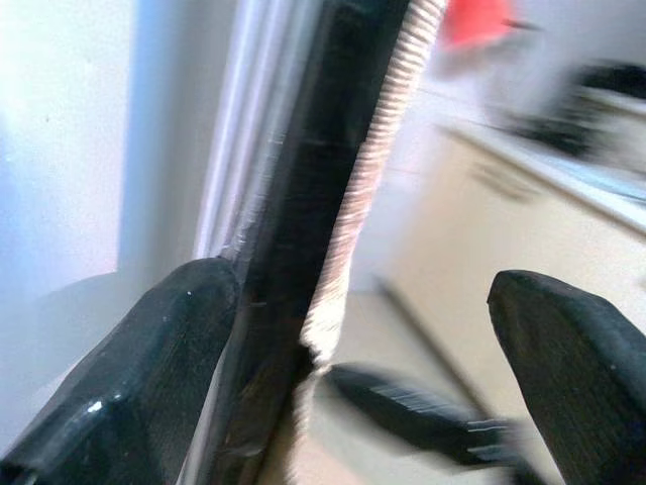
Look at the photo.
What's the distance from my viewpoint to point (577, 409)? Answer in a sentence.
Measured from the camera, point (577, 409) is 6.9 cm away.
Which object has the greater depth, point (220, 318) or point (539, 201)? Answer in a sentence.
In terms of distance to the camera, between point (220, 318) and point (539, 201) the larger belongs to point (539, 201).
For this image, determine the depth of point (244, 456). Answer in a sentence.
Point (244, 456) sits 11.9 cm from the camera.
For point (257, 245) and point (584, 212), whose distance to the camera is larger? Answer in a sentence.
Of point (257, 245) and point (584, 212), the more distant from the viewpoint is point (584, 212).
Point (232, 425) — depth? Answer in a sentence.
Relative to the camera, point (232, 425) sits at a depth of 11.0 cm.
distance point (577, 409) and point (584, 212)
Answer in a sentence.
The estimated distance from point (584, 212) to point (577, 409) is 97.7 cm.
